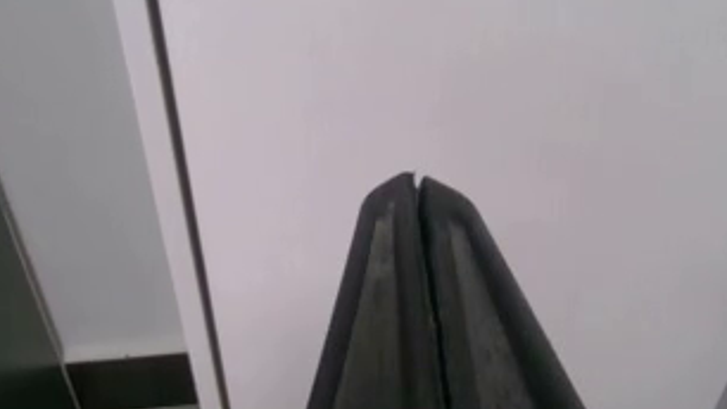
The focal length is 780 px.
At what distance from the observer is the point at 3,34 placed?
52.9 centimetres

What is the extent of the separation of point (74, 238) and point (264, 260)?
0.38 m

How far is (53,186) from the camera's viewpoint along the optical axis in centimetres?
60.8

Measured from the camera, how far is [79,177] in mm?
606

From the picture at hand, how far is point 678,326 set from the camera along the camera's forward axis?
365 millimetres

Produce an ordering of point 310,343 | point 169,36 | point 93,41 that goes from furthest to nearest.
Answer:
point 93,41, point 310,343, point 169,36

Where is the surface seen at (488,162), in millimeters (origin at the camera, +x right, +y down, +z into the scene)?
(48, -16, 298)

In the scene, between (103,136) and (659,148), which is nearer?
(659,148)

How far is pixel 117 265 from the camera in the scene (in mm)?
664

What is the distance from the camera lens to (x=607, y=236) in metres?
0.33

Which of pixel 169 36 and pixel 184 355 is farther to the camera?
pixel 184 355

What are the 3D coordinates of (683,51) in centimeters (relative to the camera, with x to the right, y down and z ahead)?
(11.3, -5.4, 27.6)

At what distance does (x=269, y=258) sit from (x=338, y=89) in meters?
0.08

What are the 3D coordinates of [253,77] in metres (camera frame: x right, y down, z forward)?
(-0.038, -0.043, 0.267)

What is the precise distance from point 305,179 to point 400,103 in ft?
0.15

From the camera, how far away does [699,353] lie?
378 millimetres

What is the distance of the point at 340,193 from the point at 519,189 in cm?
7.1

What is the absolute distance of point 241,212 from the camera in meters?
0.30

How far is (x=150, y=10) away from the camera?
250mm

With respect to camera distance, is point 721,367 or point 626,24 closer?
point 626,24

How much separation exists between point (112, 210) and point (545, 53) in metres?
0.45

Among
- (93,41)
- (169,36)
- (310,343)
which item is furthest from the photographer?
(93,41)

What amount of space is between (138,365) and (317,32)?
553 millimetres
